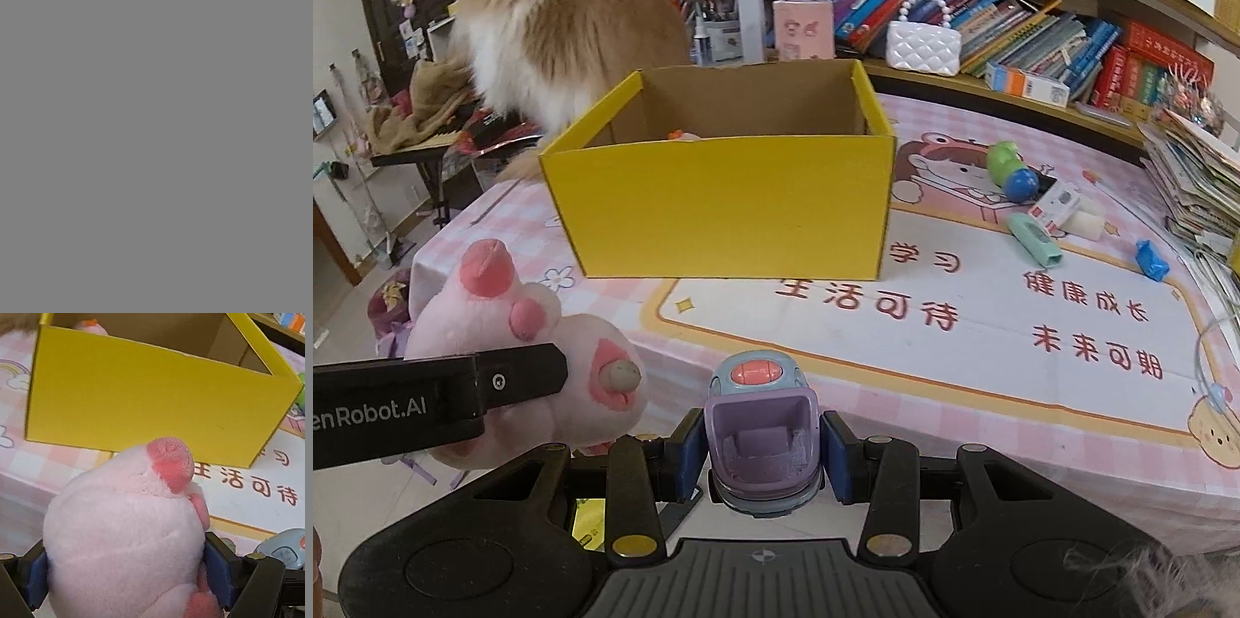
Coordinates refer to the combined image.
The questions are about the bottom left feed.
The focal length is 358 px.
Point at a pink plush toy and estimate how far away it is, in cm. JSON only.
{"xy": [121, 544], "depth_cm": 11.4}
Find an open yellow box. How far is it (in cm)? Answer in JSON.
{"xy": [151, 406], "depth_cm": 31.6}
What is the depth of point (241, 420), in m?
0.336
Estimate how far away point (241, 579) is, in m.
0.103
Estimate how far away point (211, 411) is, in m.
0.326
